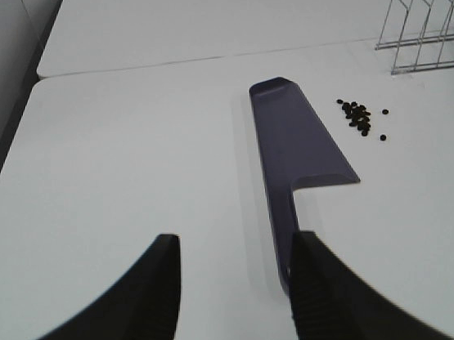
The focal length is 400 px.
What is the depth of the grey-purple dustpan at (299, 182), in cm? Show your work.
Real span ~ 9.2 cm
Edge pixels: (265, 188), (356, 173)
Apparent span = sqrt((356 - 265)**2 + (188 - 173)**2) = 92 px
Distance from the camera = focal length * real span / apparent span = 400 * 9.2 / 92 = 40.0 cm
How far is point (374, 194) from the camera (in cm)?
37.7
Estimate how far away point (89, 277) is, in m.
0.348
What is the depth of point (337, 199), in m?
0.377
